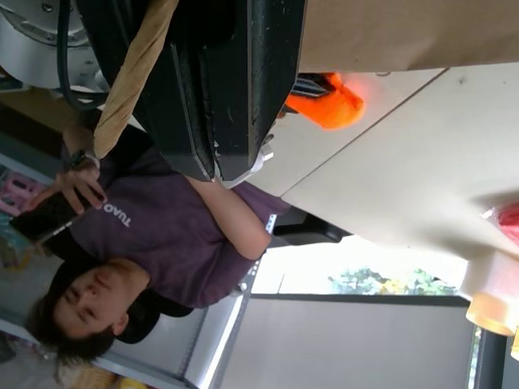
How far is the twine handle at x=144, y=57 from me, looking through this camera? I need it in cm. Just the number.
5.6
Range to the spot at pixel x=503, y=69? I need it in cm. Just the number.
29.4
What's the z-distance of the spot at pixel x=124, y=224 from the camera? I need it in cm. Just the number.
100.0
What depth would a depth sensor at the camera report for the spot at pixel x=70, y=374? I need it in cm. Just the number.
127.1
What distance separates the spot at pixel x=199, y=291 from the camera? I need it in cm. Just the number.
104.4
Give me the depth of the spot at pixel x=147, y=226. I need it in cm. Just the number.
99.4
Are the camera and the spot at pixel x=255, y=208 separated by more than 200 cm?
No.
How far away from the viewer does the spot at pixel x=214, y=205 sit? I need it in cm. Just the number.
92.6
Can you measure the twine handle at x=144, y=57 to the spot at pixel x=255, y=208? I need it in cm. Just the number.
92.5
